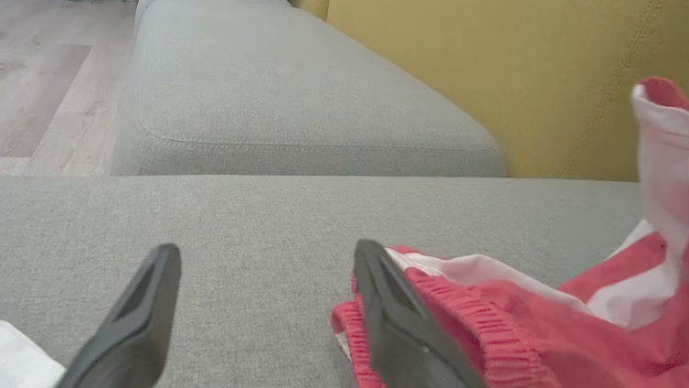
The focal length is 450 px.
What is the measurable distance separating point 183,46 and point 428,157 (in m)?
0.488

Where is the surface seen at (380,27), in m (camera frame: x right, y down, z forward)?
(0.087, -0.422, 1.188)

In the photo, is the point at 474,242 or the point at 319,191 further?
the point at 319,191

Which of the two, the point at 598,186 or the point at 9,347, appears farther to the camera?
the point at 598,186

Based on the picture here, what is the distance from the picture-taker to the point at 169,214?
0.307 metres

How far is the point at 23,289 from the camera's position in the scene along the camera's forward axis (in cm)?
21.4

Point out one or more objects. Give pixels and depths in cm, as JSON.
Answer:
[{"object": "elastic waistband", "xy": [465, 317], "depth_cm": 17.7}]

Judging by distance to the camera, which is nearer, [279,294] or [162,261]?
[162,261]

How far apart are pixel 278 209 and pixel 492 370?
0.215 m

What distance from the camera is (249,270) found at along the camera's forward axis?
10.44 inches

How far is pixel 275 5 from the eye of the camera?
139.6cm

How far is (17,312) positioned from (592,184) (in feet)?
1.776

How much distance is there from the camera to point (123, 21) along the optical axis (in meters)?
2.555

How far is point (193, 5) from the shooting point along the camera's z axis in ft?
3.901

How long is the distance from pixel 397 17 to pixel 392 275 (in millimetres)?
1102

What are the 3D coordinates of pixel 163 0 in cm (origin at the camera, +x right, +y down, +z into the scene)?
(-55.3, -59.7, 131.8)

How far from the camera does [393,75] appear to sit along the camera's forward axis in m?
0.871

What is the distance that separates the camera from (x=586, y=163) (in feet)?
2.268
